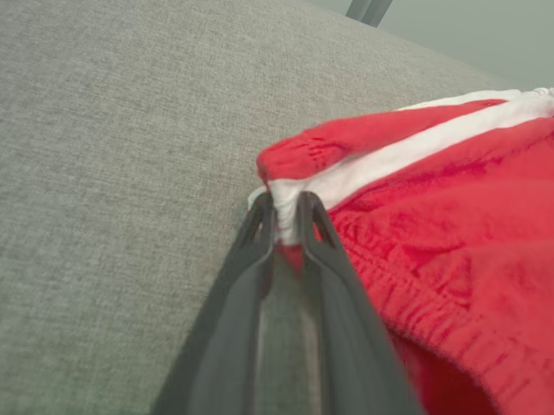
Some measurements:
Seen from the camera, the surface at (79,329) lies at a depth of 0.087 m.
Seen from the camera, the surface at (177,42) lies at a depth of 0.161 m.
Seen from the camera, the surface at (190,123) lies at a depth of 0.133 m.
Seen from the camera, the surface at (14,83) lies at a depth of 0.117 m.
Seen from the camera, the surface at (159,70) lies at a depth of 0.145 m.
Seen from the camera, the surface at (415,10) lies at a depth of 0.544 m.
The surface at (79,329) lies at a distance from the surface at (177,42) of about 0.138 m.
